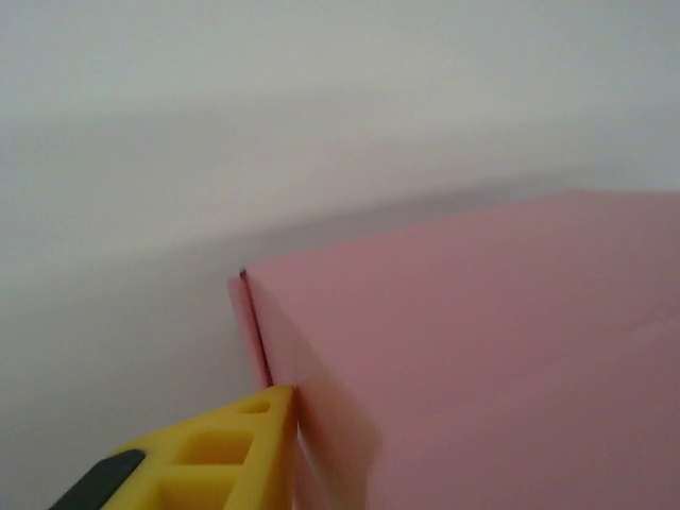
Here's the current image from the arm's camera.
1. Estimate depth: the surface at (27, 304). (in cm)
15.5 cm.
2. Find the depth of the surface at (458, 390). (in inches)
2.6 in.
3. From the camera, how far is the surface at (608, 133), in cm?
25.6 cm.
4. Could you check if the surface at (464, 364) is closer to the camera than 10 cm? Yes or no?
Yes.
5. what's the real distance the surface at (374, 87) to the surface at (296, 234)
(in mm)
104 mm.
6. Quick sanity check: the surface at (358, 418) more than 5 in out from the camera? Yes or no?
No.
